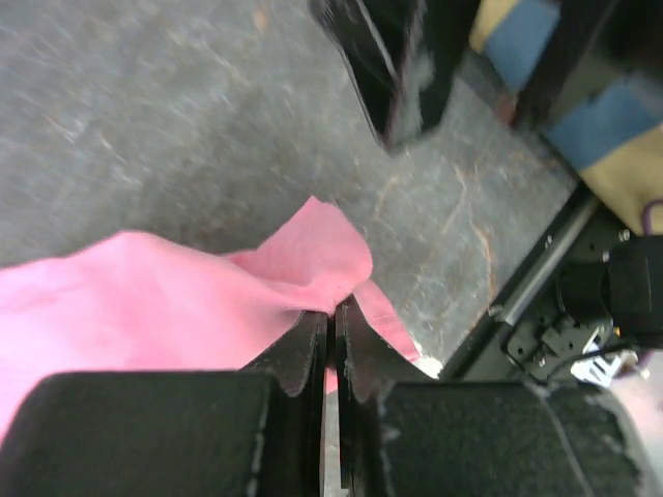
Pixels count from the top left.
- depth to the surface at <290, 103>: 402 millimetres.
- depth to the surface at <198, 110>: 385 millimetres.
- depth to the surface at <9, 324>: 311 millimetres.
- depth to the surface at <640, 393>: 422 millimetres.
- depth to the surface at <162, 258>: 327 millimetres.
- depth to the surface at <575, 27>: 93 millimetres.
